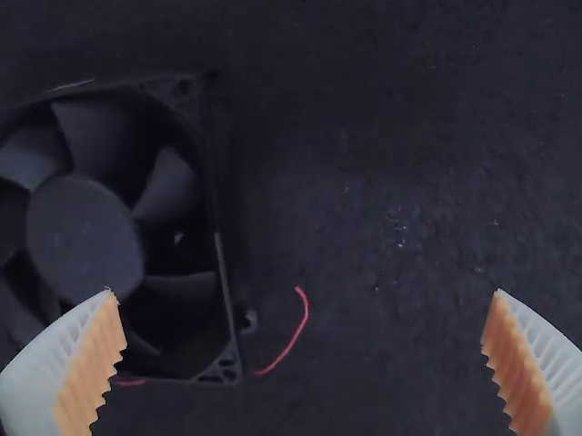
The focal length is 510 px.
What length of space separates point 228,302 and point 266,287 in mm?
35

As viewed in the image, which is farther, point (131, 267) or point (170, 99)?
point (131, 267)

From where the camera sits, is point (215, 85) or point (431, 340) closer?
point (215, 85)

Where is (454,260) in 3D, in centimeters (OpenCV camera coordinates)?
(5.2, 1.1, 16.1)

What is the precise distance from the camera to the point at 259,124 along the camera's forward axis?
0.151m

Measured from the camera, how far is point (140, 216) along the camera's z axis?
13.4cm

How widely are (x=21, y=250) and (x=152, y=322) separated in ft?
0.171

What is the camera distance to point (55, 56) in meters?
0.147

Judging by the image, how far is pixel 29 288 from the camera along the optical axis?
0.500ft

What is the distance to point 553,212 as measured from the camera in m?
0.151

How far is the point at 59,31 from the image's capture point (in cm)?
14.3

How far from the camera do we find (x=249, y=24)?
0.459ft

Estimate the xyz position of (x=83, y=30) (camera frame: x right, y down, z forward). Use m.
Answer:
(-0.073, -0.068, 0.143)

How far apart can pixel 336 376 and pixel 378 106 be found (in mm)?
101

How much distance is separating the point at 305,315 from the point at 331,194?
0.045 m

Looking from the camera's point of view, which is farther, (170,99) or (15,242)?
(15,242)

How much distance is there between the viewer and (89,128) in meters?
0.127
